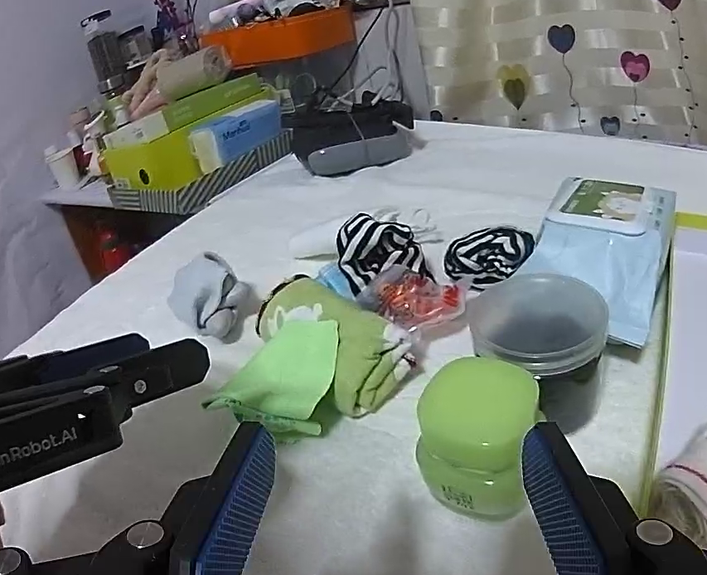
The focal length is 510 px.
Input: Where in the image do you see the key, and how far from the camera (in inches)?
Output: I can't spot any key.
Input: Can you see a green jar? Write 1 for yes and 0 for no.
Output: 1
